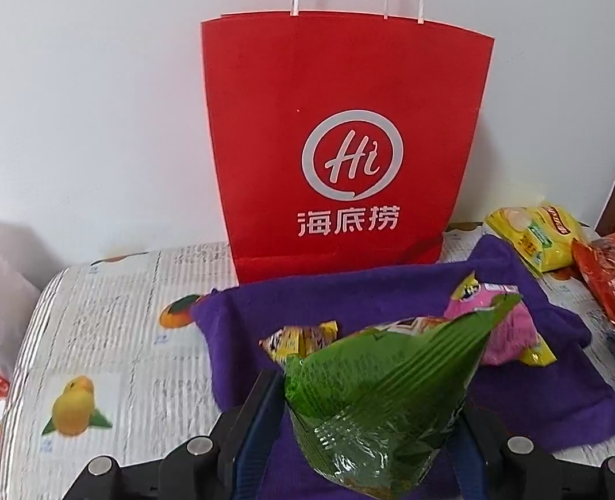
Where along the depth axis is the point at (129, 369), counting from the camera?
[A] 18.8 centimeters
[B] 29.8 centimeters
B
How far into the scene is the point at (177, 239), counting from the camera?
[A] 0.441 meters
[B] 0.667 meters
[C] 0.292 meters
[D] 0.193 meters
A
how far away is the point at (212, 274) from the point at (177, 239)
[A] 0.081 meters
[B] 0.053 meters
A
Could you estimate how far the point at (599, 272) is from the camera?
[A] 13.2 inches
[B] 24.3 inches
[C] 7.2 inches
A
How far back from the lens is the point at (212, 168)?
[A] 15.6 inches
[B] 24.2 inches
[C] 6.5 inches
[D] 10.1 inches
A
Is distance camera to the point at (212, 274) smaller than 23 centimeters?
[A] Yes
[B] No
B
